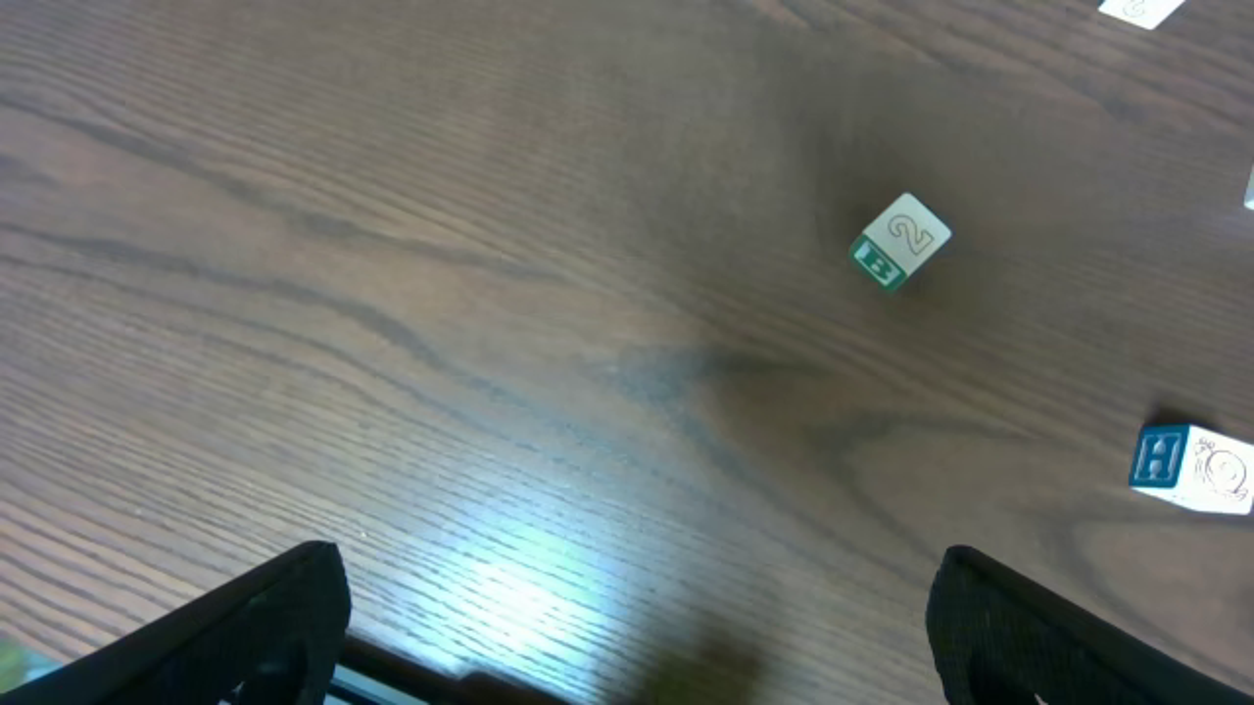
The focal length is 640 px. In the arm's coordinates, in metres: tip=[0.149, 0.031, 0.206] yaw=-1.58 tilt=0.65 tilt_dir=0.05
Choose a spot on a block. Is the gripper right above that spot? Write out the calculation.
Block: pixel (1190, 463)
Going straight down, the gripper lands at: (646, 508)
Gap right in the picture: about 0.233 m
Gap up in the picture: about 0.022 m
Picture right, in the arm's axes = (cos(yaw), sin(yaw)) = (cos(-1.58), sin(-1.58)) = (-0.009, -1.000)
Picture up, in the arm's axes = (-sin(yaw), cos(yaw)) = (1.000, -0.009)
Move = gap right * picture right + gap up * picture up = 0.233 * (-0.009, -1.000) + 0.022 * (1.000, -0.009) = (0.020, -0.233) m
New position = tip + move = (0.149, 0.031) + (0.020, -0.233) = (0.169, -0.202) m
Distance to move = sqrt(0.020^2 + (-0.233)^2) = 0.234 m
Lined up (within 0.02 m)? 0.234 >= 0.02, so no
